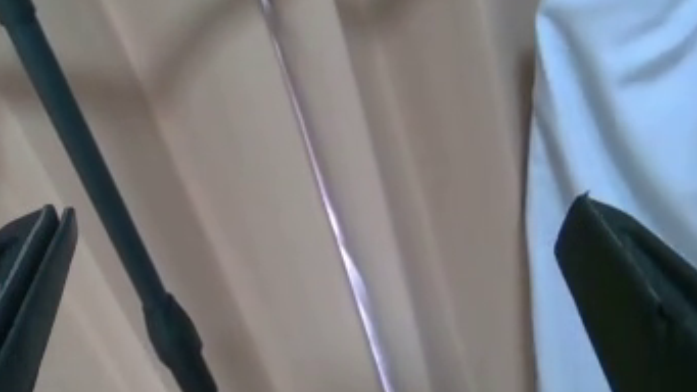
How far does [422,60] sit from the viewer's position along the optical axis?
0.640 metres

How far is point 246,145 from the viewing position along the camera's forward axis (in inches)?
23.34

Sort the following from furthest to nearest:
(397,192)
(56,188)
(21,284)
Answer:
1. (397,192)
2. (56,188)
3. (21,284)

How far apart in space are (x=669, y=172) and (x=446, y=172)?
0.198 metres

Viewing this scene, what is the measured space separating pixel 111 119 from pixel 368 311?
0.322 m

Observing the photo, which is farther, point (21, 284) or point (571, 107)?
point (571, 107)

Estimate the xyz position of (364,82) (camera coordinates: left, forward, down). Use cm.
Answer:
(-1.2, 63.6, -10.5)

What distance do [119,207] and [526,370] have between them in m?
0.547

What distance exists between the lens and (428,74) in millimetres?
648

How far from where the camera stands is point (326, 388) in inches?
29.61

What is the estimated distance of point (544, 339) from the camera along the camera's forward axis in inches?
29.41

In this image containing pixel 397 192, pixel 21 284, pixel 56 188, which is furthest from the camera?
pixel 397 192

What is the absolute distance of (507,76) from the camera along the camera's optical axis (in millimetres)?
634

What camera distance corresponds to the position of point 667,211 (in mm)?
613

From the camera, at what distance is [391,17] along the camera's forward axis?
0.621 m

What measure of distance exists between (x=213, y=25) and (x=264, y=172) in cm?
13.9

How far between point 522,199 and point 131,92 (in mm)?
393

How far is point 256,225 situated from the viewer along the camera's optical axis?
643 mm

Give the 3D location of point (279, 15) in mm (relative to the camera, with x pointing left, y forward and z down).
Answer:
(56, 530, -142)

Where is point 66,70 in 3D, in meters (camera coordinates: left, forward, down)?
(0.227, 0.518, -0.102)

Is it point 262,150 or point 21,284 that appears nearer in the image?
point 21,284

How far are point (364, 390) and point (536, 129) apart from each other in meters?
0.337

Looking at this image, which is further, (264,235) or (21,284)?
(264,235)
